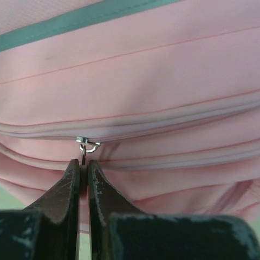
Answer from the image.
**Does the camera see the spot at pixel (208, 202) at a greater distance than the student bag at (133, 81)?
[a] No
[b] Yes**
b

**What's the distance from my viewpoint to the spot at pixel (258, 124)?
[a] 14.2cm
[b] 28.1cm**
a

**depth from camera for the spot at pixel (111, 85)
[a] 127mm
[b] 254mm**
a

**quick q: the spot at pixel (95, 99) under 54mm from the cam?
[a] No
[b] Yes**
a

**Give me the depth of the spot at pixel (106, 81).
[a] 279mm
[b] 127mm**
b

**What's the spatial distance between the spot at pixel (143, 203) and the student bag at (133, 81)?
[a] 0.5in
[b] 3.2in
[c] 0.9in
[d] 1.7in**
b

